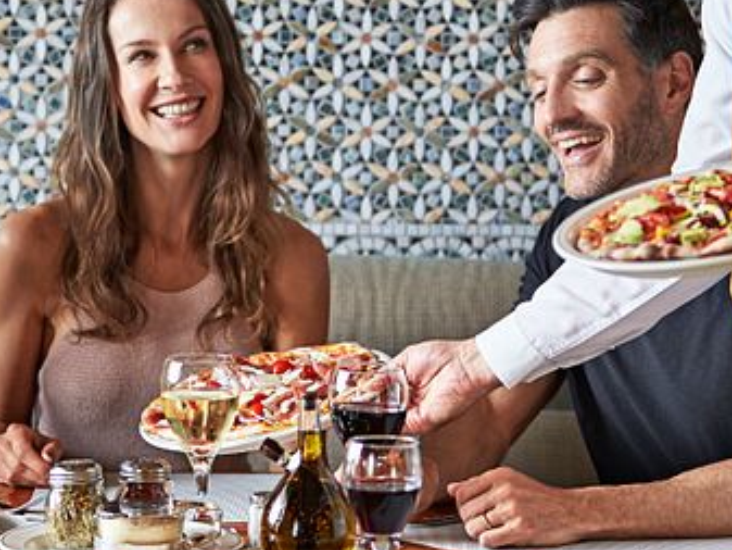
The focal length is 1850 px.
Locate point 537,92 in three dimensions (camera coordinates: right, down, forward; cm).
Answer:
(29, -31, 320)

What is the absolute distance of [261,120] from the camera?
11.6ft

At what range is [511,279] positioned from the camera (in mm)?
3974

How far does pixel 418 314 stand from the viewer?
3930 mm

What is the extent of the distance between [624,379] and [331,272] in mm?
1188

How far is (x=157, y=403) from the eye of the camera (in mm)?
2601

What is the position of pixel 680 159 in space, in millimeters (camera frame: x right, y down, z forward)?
(452, -166, 2684)

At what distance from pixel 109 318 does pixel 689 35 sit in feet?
3.67

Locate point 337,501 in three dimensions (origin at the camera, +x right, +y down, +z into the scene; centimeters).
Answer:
(-3, 26, 211)

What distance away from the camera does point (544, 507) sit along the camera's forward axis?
90.0 inches

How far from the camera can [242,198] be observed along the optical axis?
3423mm

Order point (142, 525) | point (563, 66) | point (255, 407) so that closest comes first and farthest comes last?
point (142, 525) → point (255, 407) → point (563, 66)

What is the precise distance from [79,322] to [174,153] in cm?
38

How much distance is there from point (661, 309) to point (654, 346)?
0.86 ft

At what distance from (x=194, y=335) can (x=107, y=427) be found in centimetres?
23

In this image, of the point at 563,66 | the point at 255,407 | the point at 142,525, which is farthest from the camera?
the point at 563,66

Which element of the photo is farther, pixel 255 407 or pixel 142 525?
pixel 255 407

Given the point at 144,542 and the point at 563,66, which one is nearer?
the point at 144,542

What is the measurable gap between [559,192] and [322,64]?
60cm

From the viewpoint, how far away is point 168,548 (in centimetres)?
217

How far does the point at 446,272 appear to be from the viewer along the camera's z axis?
3.97m

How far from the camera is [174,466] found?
3.30m

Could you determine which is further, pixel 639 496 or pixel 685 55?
pixel 685 55
